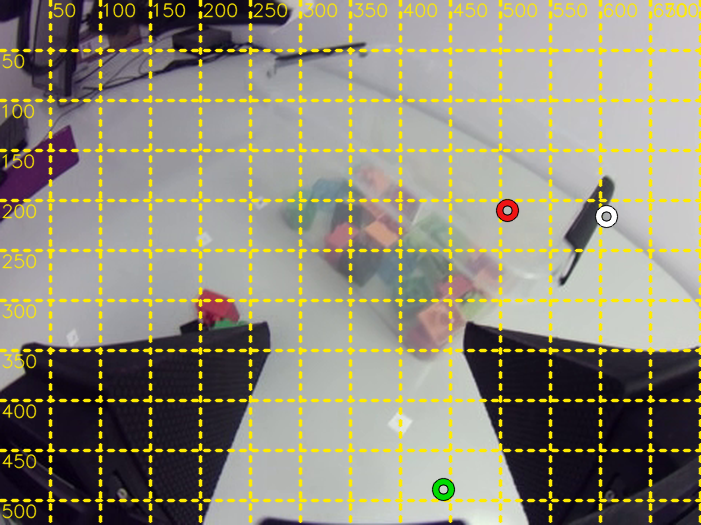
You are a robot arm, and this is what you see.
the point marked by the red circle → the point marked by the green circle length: 27 centimeters.
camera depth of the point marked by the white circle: 44 centimeters.
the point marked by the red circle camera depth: 30 centimeters.
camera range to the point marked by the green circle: 22 centimeters.
